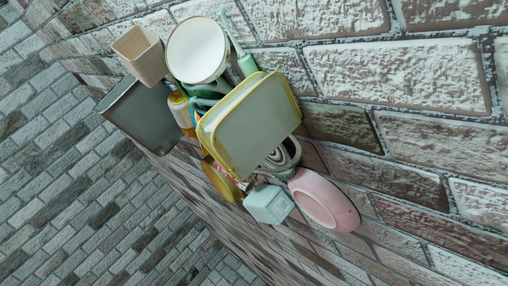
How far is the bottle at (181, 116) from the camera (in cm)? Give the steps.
Edges: (172, 91), (195, 138)
Real span: about 14.5 cm
Apparent span = sqrt((195 - 172)^2 + (138 - 91)^2) = 52 px
Focal length: about 360 px
Depth = focal length * real span / apparent span = 360 * 14.5 / 52 = 100.4 cm
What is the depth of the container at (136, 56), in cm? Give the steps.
Edges: (126, 31), (162, 78)
Real span: about 14.2 cm
Apparent span = sqrt((162 - 126)^2 + (78 - 31)^2) = 59 px
Depth = focal length * real span / apparent span = 360 * 14.2 / 59 = 86.6 cm
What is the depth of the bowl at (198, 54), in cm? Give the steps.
Edges: (198, 15), (198, 84)
Real span: about 11.7 cm
Apparent span = 84 - 15 = 69 px
Depth = focal length * real span / apparent span = 360 * 11.7 / 69 = 61.0 cm
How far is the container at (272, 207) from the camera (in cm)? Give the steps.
Edges: (253, 188), (284, 219)
Real span: about 12.2 cm
Apparent span = sqrt((284 - 253)^2 + (219 - 188)^2) = 44 px
Depth = focal length * real span / apparent span = 360 * 12.2 / 44 = 99.8 cm
